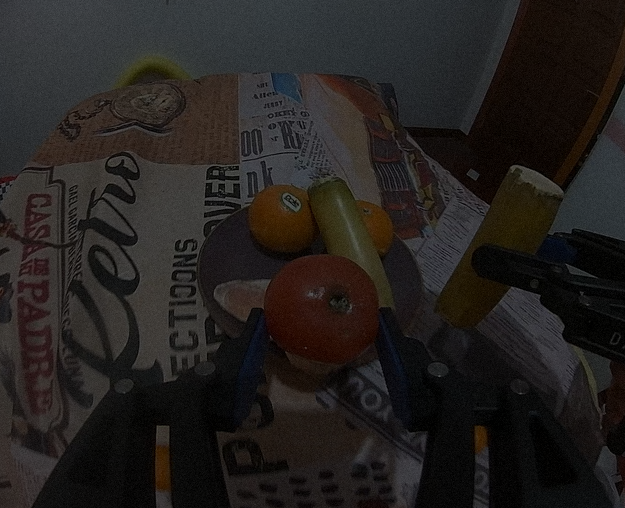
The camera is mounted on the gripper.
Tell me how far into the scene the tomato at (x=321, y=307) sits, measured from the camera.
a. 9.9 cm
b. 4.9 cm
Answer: a.
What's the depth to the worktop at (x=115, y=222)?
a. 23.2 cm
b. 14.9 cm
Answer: a.
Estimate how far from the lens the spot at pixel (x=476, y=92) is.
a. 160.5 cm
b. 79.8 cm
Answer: a.
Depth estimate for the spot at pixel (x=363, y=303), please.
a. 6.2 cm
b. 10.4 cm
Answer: b.
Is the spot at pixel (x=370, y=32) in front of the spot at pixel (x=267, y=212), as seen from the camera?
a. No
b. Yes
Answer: a.
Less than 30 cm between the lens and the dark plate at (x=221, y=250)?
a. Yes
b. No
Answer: a.
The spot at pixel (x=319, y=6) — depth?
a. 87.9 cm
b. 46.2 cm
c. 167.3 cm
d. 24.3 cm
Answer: a.
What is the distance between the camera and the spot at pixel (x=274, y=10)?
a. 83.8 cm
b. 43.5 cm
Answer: a.
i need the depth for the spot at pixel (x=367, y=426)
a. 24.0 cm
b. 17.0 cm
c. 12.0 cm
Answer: b.
